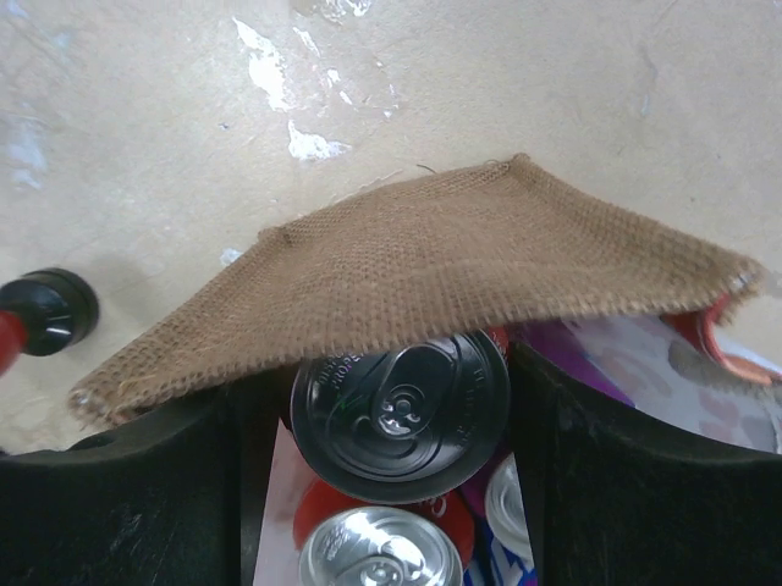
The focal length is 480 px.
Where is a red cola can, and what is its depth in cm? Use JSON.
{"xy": [324, 501], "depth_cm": 15.6}
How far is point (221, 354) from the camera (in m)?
0.11
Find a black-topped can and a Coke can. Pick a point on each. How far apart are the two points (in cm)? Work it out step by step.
Black-topped can: pixel (395, 427), depth ≈ 11.8 cm
Coke can: pixel (368, 546), depth ≈ 14.5 cm
Offset across the image ≈ 4.4 cm
Depth offset = 14.5 - 11.8 = 2.7 cm
Total distance = √(offset across the image² + depth offset²) = √(4.4² + 2.7²) = 5.2 cm
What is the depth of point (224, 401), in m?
0.10
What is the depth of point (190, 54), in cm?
21.5
